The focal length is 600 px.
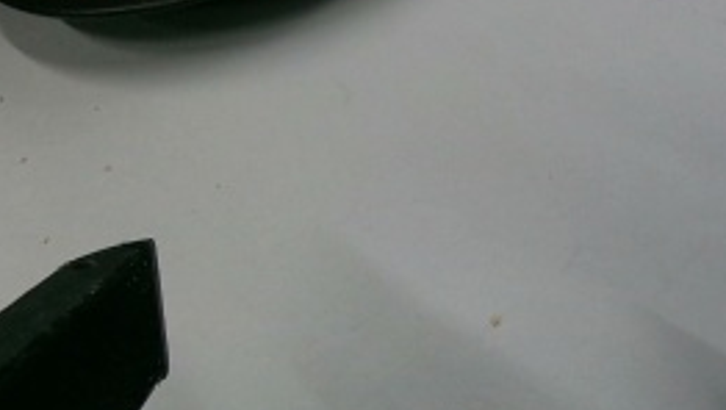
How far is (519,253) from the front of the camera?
0.13 m

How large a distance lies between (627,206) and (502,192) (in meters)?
0.03

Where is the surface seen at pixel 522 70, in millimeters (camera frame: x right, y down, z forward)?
(43, -36, 159)

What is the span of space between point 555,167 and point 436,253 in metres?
0.04

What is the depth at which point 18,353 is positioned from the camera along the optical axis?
62 millimetres

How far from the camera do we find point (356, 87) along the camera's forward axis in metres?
0.17

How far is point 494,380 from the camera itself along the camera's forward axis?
0.371 ft

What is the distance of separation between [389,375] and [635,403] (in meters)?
0.05

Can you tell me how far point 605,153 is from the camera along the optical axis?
0.14 meters

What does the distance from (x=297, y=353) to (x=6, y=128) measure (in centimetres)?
13.5

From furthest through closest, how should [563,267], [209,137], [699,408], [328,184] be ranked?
1. [209,137]
2. [328,184]
3. [563,267]
4. [699,408]

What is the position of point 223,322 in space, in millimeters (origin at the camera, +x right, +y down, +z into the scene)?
(-31, 26, 136)

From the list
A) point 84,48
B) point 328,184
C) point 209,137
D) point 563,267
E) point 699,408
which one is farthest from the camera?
point 84,48

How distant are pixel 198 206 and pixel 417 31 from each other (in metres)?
0.08

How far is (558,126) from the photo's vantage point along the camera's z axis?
0.14 m

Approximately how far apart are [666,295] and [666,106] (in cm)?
5.1

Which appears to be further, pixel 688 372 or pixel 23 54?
pixel 23 54

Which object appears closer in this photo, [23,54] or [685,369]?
[685,369]

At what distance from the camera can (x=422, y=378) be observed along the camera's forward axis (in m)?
0.12

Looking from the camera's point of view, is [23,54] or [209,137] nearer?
[209,137]

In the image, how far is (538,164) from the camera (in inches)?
5.50

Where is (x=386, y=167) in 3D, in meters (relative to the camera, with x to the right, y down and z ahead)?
(0.006, -0.009, 0.151)

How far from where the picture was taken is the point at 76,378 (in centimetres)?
7.0
